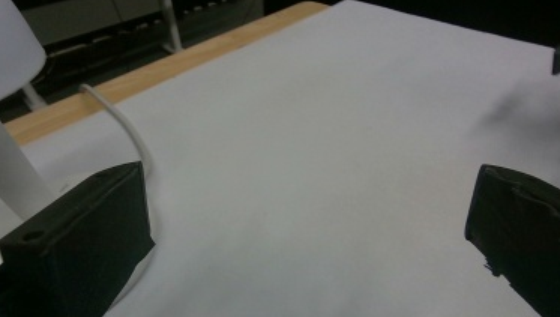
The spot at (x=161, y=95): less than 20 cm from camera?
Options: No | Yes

No

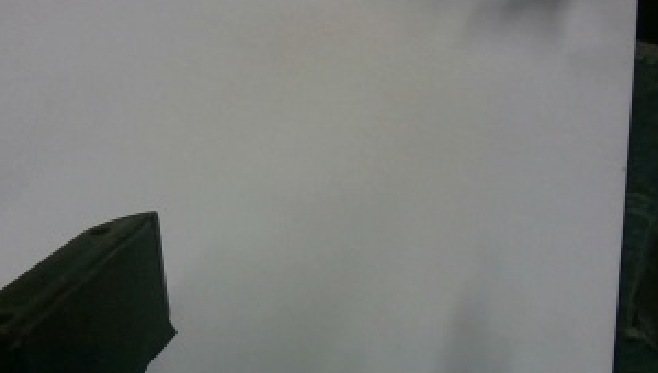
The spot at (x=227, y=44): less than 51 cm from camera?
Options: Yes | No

Yes

